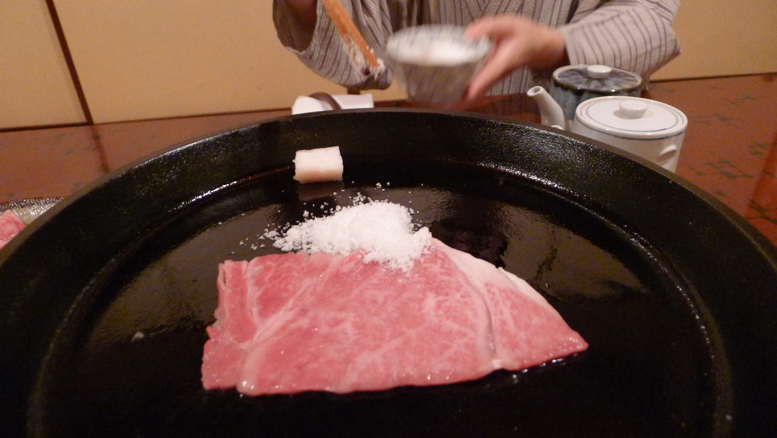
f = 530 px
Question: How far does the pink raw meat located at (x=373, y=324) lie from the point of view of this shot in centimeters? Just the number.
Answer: 28

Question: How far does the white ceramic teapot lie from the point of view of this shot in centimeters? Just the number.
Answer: 37

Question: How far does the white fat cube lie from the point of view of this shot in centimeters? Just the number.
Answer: 38

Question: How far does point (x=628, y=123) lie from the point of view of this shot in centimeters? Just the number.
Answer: 37

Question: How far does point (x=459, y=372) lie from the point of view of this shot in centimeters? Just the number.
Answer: 26

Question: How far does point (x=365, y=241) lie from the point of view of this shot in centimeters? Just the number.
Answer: 32

